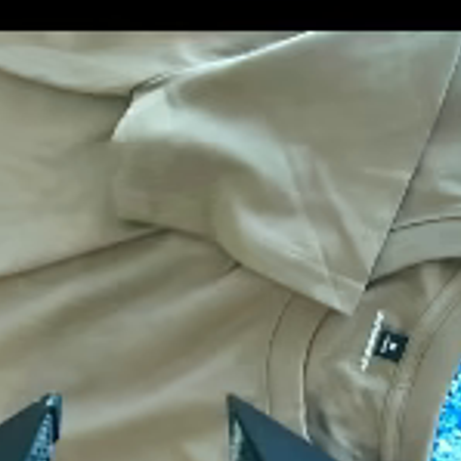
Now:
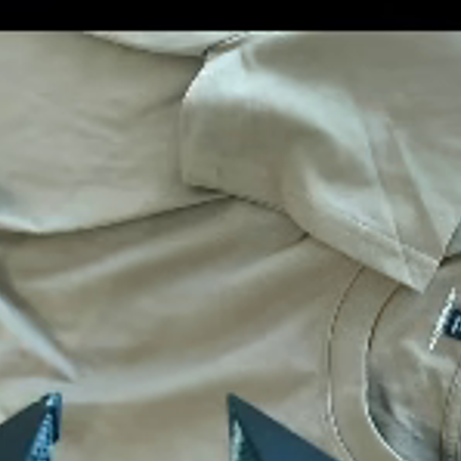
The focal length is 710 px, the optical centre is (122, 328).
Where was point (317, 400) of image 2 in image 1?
hidden
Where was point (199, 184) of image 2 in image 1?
[133, 218]
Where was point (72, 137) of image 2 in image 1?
[5, 177]
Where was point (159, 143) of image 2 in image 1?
[91, 180]
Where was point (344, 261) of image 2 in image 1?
[276, 288]
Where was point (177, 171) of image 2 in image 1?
[110, 207]
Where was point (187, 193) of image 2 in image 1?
[121, 227]
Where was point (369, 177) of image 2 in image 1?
[294, 207]
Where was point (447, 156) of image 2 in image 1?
[365, 184]
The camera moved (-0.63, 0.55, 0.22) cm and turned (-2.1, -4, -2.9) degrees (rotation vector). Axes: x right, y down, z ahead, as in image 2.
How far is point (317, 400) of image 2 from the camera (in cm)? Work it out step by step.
Match in image 1: hidden, so can't triangulate
Estimated depth ≈ 40.7 cm
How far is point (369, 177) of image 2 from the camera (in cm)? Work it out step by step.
Match in image 1: (294, 207)
Lens distortion: small
Without the rotation = (294, 207) rotated by (2.1, 4, 2.9) degrees = (356, 188)
Disparity in x = 356 - 369 = -13 px
Pixels from centre = 356 - 122 = 234 px
Depth = (focal length · move right - pixels from centre · move ahead) / disparity = (710 · (-0.63) - 234 · 0.22) / (-13) = (-447.3 - 51.48) / (-13) = -498.78 / (-13) = 38.4 cm
